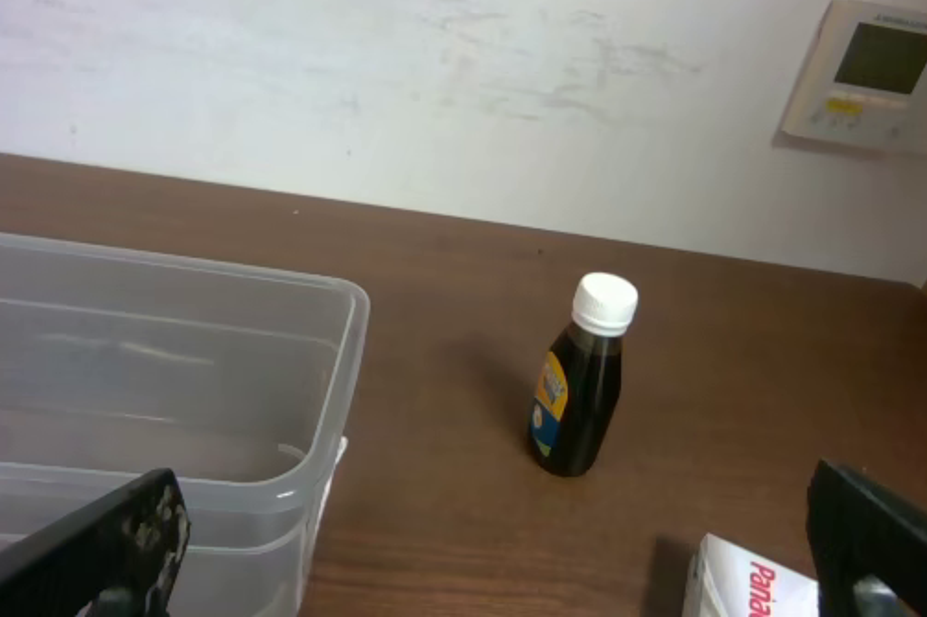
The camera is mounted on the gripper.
[request] In actual dimensions, is the dark bottle or the white cap seen at (609, 295) shorter in length?
[reply] white cap
[request] Image-space vertical direction needed to move the dark bottle onto the thermostat: up or down?
[reply] up
[request] From the camera's view, does the container seen at (96, 365) sit to the right or to the left of the white cap seen at (609, 295)?
[reply] left
[request] Compared to the white cap seen at (609, 295), does the thermostat lie to the left or the right in this wrist-camera image?
[reply] right
[request] Pick the container seen at (96, 365) as your reference: is the dark bottle to the left or to the right in the frame?
[reply] right
[request] The white cap seen at (609, 295) is fixed in place. Closer to the camera or farther from it: which way does the thermostat have to go to reach it?
[reply] closer
